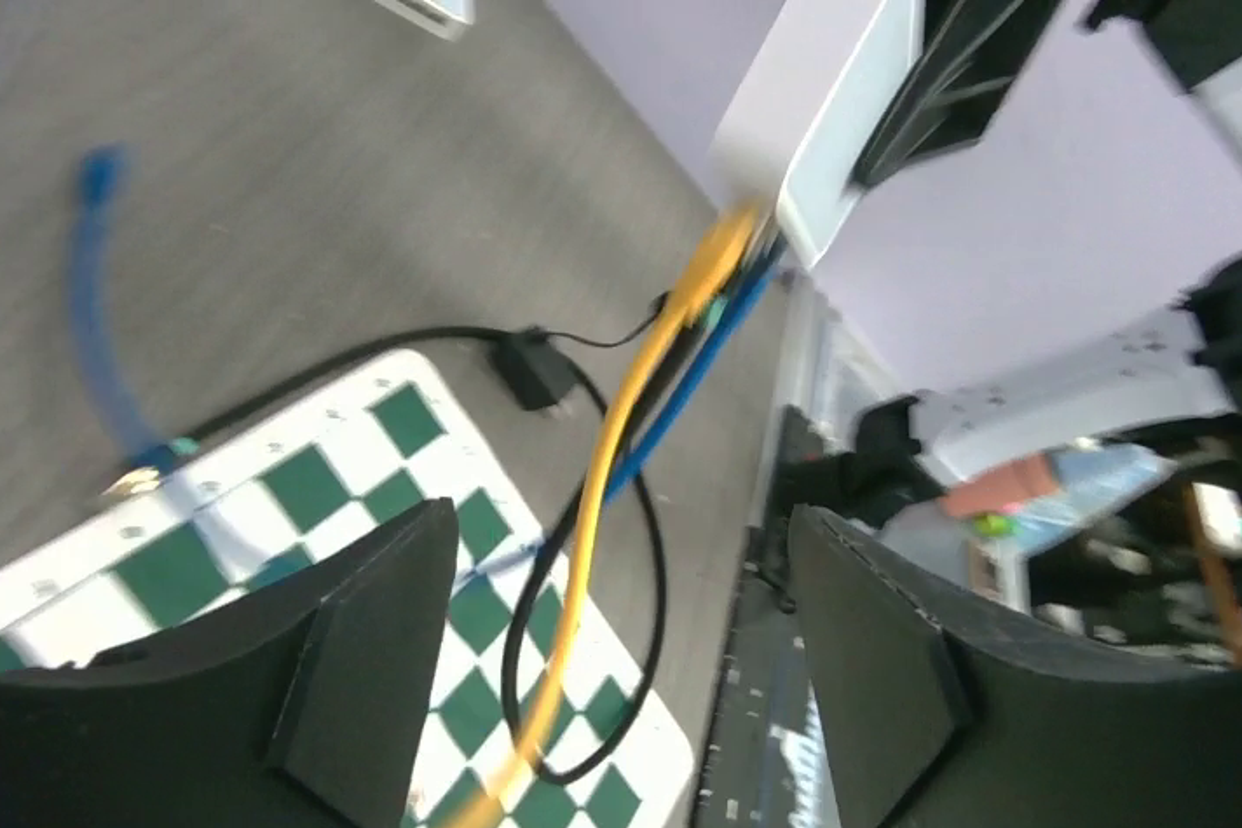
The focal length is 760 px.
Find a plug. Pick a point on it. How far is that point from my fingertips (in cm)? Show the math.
Where the fingertips would meet: pixel (617, 513), depth ≈ 14.9 cm
Plug: pixel (532, 366), depth ≈ 48.8 cm
Ahead = object depth - fingertip depth = 48.8 - 14.9 = 33.9 cm
Right of the fingertips ≈ -6.2 cm
Down from the fingertips ≈ -5.3 cm
Total distance = √(ahead² + right² + down²) = √(33.9² + (-6.2)² + (-5.3)²) = 34.9 cm
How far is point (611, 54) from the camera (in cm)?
72.7
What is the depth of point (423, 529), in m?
0.124
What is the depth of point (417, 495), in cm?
42.5
